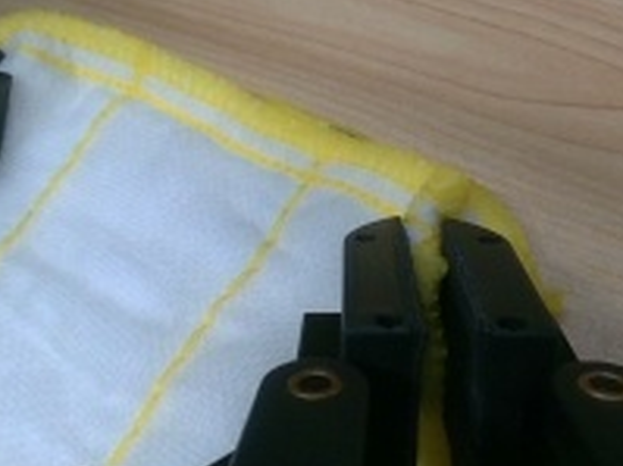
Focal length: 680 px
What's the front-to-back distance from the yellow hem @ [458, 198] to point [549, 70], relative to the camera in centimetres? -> 2.9
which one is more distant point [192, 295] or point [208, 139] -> point [208, 139]
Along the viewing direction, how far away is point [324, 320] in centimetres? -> 8.9
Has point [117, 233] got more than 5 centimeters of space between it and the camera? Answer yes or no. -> yes
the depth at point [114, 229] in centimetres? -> 11.3
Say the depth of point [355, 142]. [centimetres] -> 11.3
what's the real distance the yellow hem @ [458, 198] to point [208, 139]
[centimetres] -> 4.7
